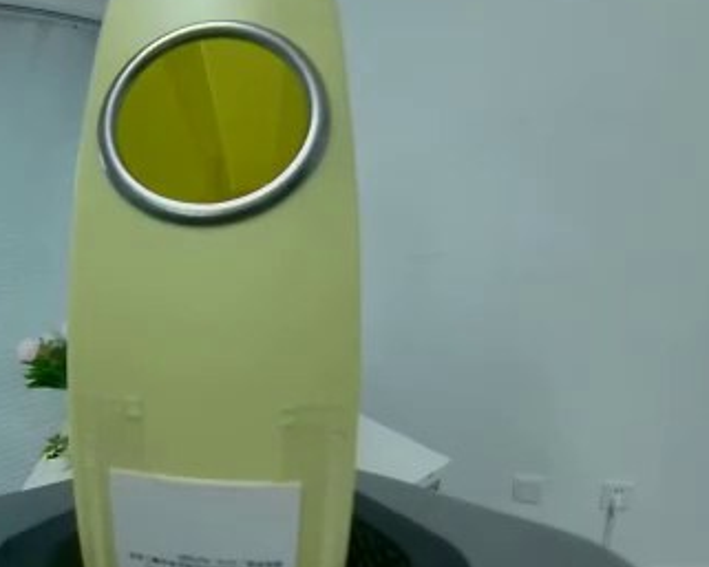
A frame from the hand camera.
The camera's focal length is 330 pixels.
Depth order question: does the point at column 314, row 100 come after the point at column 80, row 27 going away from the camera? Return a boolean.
false

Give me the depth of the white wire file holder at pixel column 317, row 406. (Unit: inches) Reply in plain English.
I can't spot any white wire file holder.

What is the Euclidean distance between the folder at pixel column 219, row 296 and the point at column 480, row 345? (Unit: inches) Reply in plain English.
Going straight from the folder at pixel column 219, row 296 to the point at column 480, row 345 covers 37.5 inches.

